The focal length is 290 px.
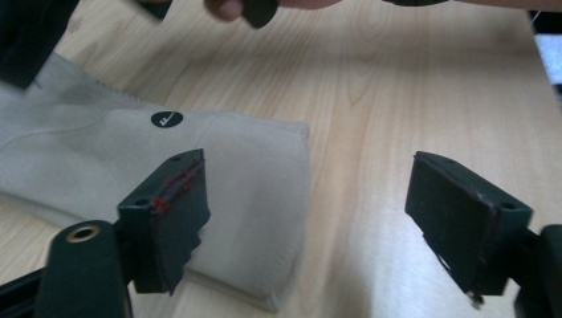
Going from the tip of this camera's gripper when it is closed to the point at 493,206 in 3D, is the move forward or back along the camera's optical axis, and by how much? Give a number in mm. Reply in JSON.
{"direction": "back", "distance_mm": 47}

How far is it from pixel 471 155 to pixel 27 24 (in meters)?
0.22

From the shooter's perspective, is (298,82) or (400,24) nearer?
(298,82)

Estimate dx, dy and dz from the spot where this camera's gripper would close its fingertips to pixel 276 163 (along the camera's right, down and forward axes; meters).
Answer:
(-0.012, -0.004, 0.033)

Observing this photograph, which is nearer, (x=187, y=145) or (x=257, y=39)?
(x=187, y=145)

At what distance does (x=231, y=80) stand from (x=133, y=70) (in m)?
0.08

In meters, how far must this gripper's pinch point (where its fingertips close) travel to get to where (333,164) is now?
0.05

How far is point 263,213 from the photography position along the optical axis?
128 millimetres

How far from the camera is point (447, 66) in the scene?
206 millimetres

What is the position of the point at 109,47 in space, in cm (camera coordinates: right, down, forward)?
(-14.4, -9.4, 24.1)

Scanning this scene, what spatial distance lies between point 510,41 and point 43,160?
0.33 meters

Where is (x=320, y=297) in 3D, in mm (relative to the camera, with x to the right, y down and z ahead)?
(17, 59, 121)

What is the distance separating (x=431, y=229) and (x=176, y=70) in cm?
20.0

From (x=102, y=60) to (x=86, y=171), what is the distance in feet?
0.40

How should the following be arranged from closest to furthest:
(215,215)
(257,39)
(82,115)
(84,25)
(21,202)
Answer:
(215,215) < (21,202) < (82,115) < (257,39) < (84,25)

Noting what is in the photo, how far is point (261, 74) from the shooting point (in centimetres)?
21.0

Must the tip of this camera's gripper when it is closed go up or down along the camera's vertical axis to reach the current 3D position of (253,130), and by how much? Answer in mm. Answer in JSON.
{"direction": "up", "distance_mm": 23}

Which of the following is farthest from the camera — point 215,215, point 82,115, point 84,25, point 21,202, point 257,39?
point 84,25

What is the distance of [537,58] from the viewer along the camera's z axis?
20.6cm

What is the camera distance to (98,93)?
0.664 ft

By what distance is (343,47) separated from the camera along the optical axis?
226 millimetres

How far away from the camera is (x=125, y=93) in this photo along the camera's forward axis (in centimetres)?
20.3

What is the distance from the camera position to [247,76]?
0.689ft

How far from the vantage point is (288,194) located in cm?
13.5

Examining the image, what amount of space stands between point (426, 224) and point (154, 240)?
0.08 m

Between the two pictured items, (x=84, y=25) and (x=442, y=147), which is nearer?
(x=442, y=147)

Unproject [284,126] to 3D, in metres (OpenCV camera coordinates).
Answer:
(0.003, -0.020, 0.176)
